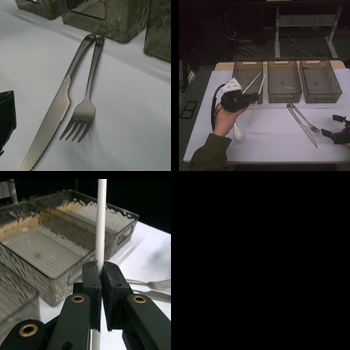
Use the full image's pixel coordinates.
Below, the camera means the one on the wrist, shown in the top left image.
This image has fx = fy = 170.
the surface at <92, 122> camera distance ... 169 mm
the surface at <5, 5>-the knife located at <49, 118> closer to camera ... the knife located at <49, 118>
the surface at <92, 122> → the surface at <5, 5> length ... 457 mm
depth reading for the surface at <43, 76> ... 226 mm
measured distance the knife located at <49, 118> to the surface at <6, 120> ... 105 mm
